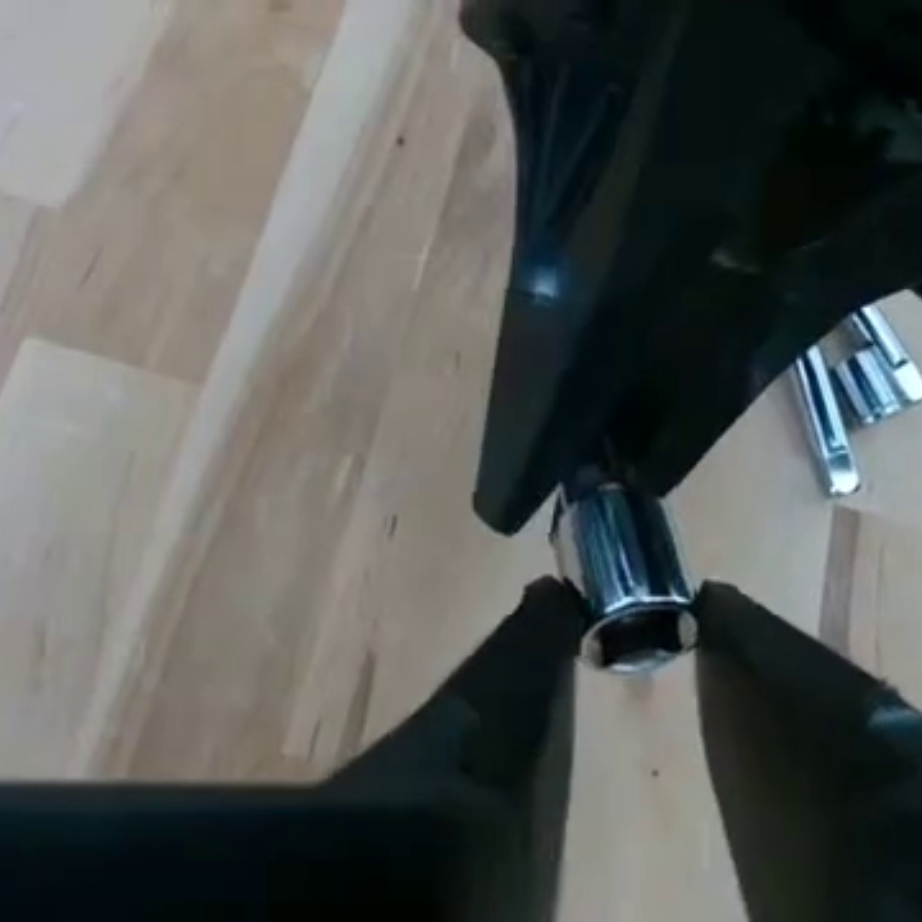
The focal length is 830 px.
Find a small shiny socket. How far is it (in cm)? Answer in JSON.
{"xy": [623, 572], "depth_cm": 9.9}
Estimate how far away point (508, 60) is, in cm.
12.8
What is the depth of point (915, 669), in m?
0.239
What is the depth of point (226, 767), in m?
0.189
